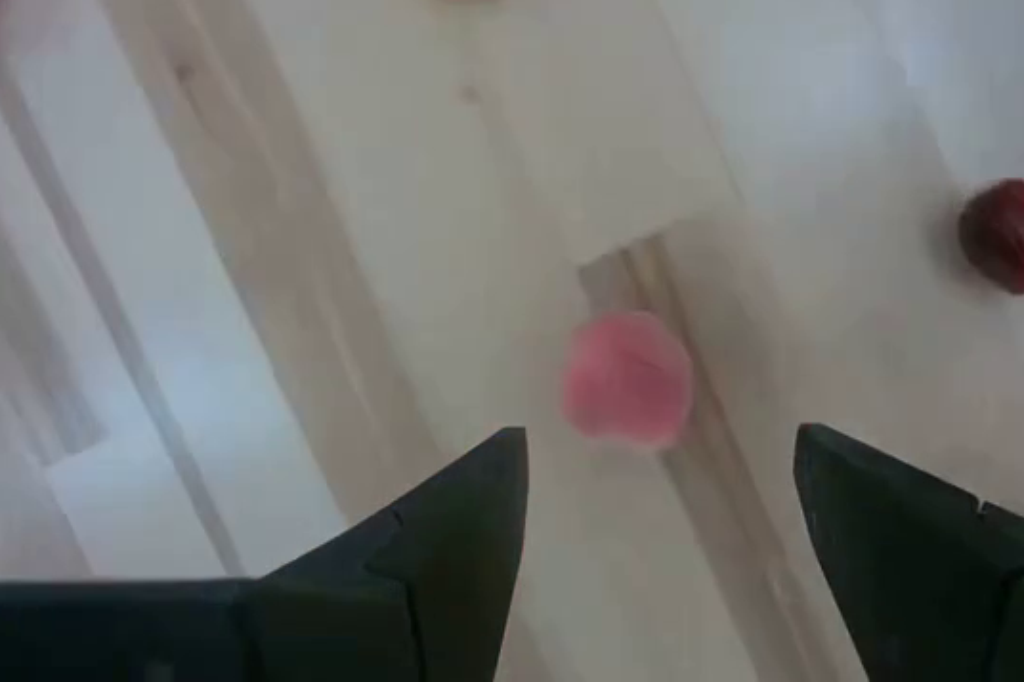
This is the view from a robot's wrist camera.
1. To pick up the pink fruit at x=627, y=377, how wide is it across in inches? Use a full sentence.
The span of the pink fruit at x=627, y=377 from edge to edge is 1.2 inches.
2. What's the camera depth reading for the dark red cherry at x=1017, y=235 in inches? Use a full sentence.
By my estimate, the dark red cherry at x=1017, y=235 is 4.8 inches from the camera.
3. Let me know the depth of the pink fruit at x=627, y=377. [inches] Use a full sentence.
The range from the camera to the pink fruit at x=627, y=377 is 5.3 inches.
